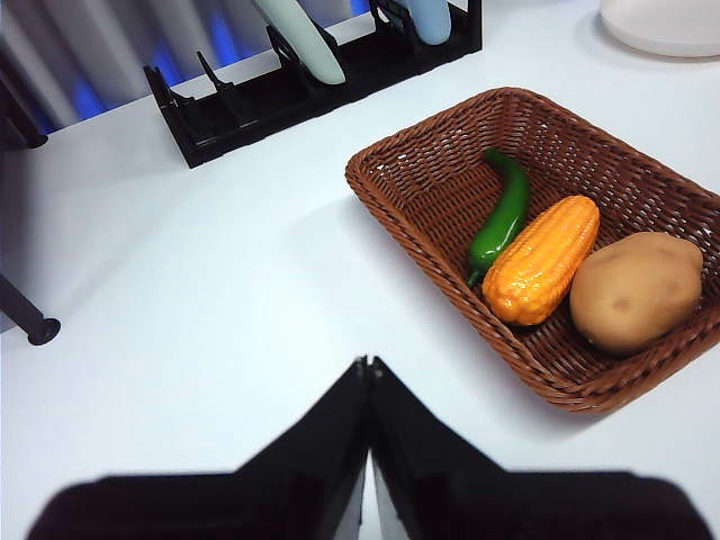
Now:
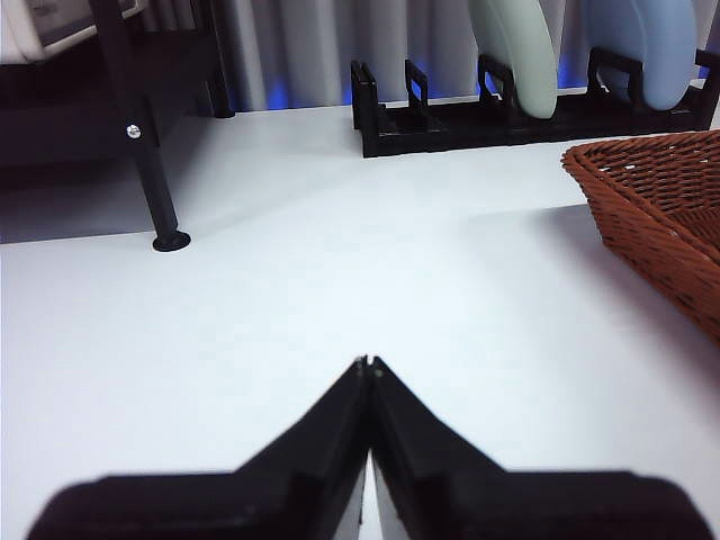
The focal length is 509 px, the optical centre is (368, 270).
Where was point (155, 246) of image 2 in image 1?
[32, 342]
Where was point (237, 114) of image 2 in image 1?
[50, 136]
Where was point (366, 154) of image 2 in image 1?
[190, 164]
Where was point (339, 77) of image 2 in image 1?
[138, 64]
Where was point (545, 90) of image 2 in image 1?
[329, 63]
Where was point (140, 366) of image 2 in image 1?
[65, 467]
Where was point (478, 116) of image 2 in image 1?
[284, 87]
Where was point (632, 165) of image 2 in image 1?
[404, 155]
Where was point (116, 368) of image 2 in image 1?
[47, 475]
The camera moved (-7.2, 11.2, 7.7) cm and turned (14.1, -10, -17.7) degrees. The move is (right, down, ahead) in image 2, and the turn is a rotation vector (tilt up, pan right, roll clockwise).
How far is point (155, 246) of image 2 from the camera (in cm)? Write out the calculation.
Same point in image 1: (32, 342)
Lens distortion: small
Corrected for the turn = (32, 342) rotated by (-14.1, 10, 17.7) degrees = (113, 372)
Shift in y = 372 - 246 = 126 px
Pixels from centre = 372 - 270 = 102 px
Depth = (focal length · move down - pixels from centre · move ahead) / shift = (509 · 11.2 - 102 · 7.7) / 126 = (5700.8 - 785.4) / 126 = 4915.4 / 126 = 39.0 cm
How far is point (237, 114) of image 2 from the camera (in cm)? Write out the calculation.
Same point in image 1: (50, 136)
Lens distortion: small
Corrected for the turn = (50, 136) rotated by (-14.1, 10, 17.7) degrees = (203, 202)
Shift in y = 202 - 114 = 88 px
Pixels from centre = 202 - 270 = -68 px
Depth = (focal length · move down - pixels from centre · move ahead) / shift = (509 · 11.2 - (-68) · 7.7) / 88 = (5700.8 - (-523.6)) / 88 = 6224.4 / 88 = 70.7 cm
